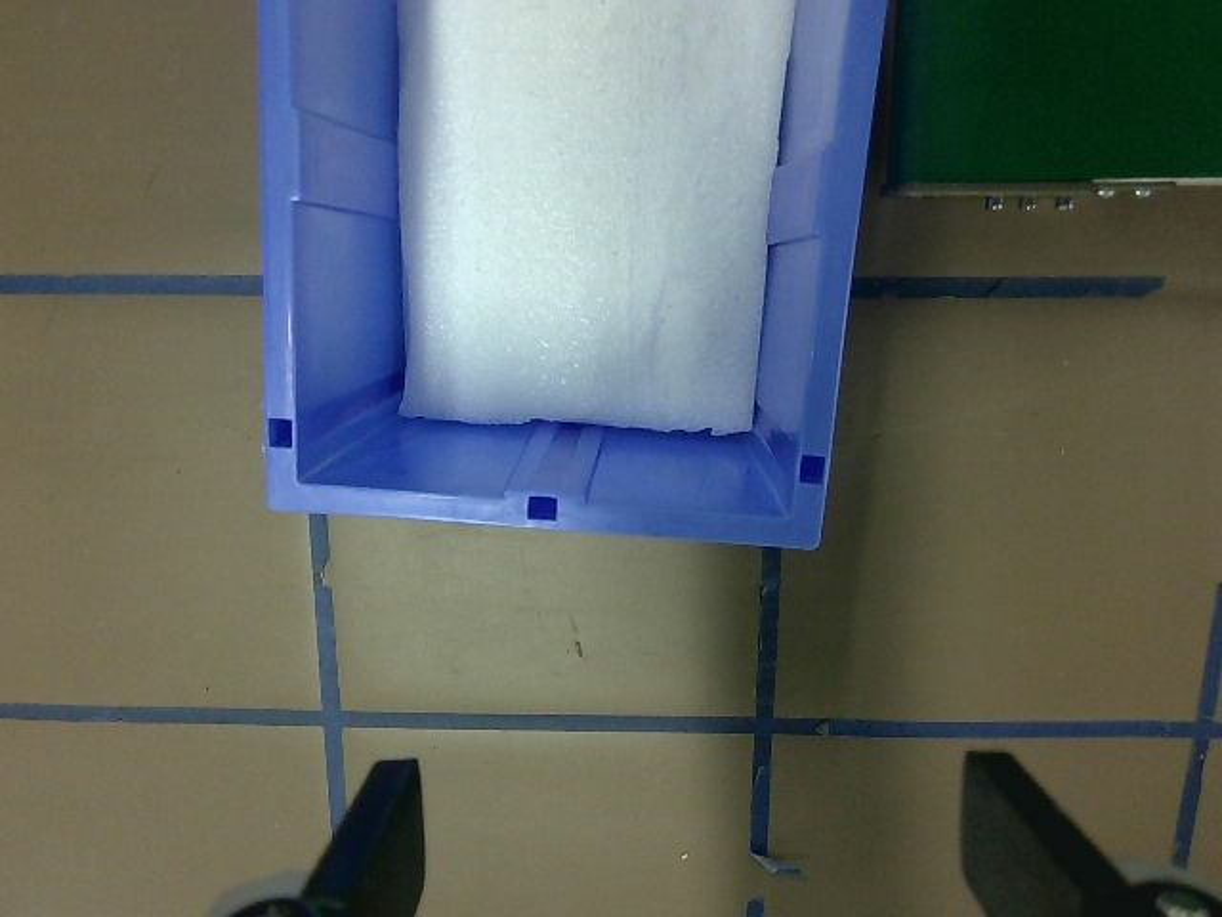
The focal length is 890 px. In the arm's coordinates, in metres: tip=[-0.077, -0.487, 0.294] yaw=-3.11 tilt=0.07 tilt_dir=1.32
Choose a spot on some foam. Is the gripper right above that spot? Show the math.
Foam: at (587, 142)
Going straight down, the gripper lands at: (662, 540)
Gap right in the picture ≈ -0.029 m
Gap up in the picture ≈ 0.153 m
Picture right, in the arm's axes = (cos(yaw), sin(yaw)) = (cos(-3.11), sin(-3.11)) = (-1.000, -0.032)
Picture up, in the arm's axes = (-sin(yaw), cos(yaw)) = (0.032, -1.000)
Move = gap right × picture right + gap up × picture up = -0.029 × (-1.000, -0.032) + 0.153 × (0.032, -1.000) = (0.034, -0.152) m
Goal = tip + move = (-0.077, -0.487) + (0.034, -0.152) = (-0.043, -0.639) m
Length of the move = √(0.034² + (-0.152)²) = 0.156 m
Lined up (within 0.02 m)? 0.156 ≥ 0.02, so no
